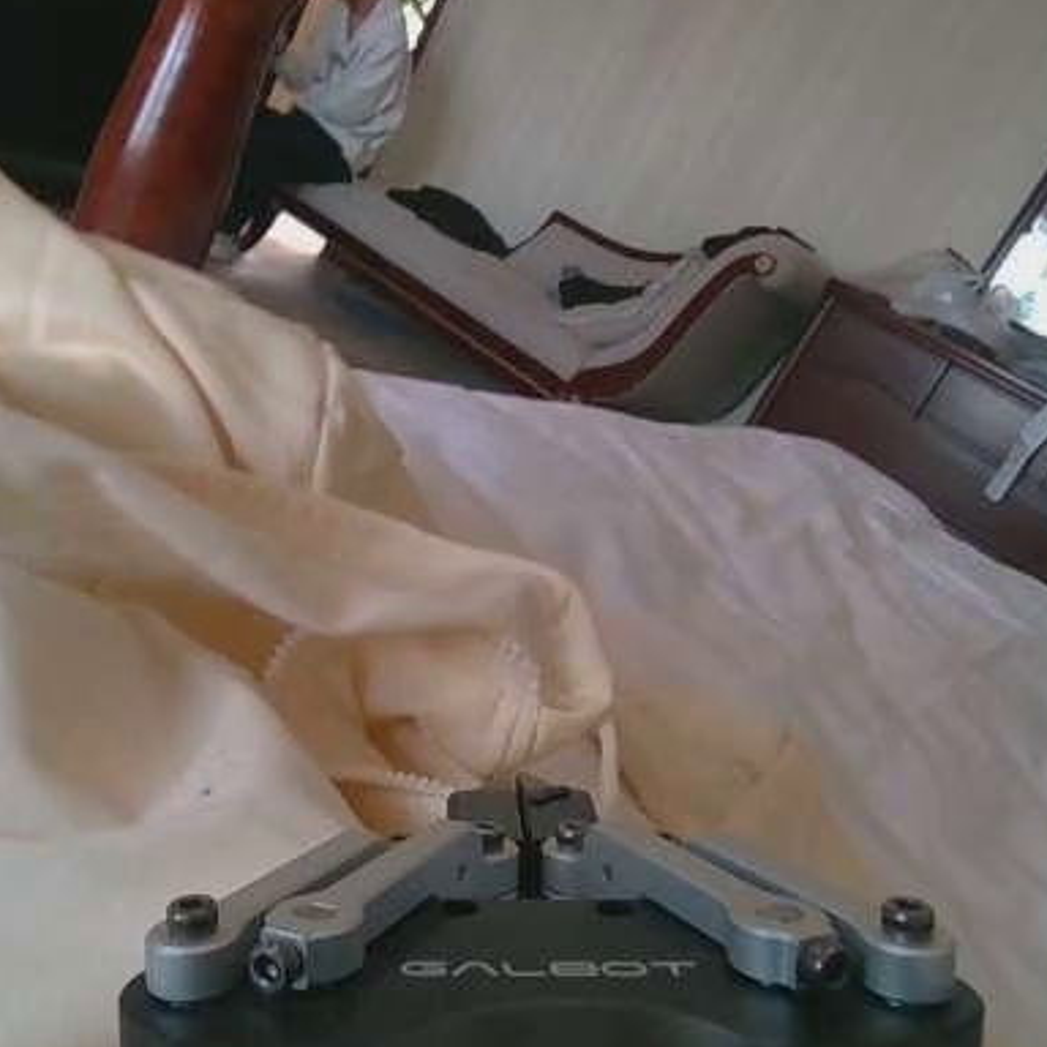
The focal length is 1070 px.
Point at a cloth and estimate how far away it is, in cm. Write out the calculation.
Location: (347, 77)
Endpoints: (323, 21), (401, 115)
Size in the image = sqrt((401 - 323)**2 + (115 - 21)**2) = 122 px
Real size ~ 43.0 cm
Distance = focal length * real size / size in the image = 1070 * 43.0 / 122 = 377.1 cm
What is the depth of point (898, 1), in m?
3.276
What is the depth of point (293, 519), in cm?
30.9
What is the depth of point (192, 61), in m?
0.709
